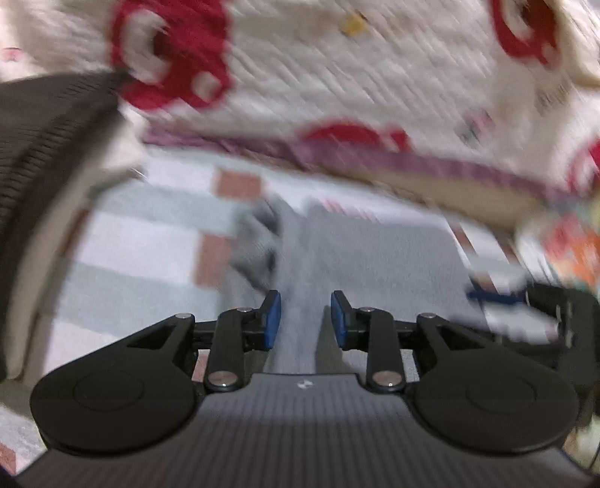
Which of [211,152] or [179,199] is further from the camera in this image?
[211,152]

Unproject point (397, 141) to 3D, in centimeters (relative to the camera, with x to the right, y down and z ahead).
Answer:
(15.4, -15.2, 42.7)

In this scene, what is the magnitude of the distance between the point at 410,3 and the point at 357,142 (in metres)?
0.24

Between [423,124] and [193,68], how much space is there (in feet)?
1.20

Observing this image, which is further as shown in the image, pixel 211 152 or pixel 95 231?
pixel 211 152

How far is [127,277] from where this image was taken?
0.22m

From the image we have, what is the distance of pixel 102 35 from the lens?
258 millimetres

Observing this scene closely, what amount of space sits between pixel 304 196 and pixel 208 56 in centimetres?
24.4

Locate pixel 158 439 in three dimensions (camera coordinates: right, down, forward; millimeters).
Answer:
(-29, 41, 39)

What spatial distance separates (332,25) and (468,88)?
244 millimetres

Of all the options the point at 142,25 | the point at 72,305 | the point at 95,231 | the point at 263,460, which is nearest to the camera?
the point at 263,460

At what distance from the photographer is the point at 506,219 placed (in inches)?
22.37

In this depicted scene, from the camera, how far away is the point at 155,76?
0.32 metres

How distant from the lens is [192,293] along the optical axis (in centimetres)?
23.0

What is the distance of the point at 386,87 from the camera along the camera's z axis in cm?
36.6

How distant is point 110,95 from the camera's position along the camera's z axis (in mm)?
220

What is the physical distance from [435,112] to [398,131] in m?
0.07

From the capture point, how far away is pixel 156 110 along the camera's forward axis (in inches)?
14.13

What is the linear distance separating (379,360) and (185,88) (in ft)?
1.36

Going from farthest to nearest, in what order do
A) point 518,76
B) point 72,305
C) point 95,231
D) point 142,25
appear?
point 518,76 → point 142,25 → point 95,231 → point 72,305

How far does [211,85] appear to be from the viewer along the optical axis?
0.34 m

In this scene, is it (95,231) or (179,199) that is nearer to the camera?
(95,231)

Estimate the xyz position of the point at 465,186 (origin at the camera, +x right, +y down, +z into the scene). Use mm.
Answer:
(326, -95, 493)
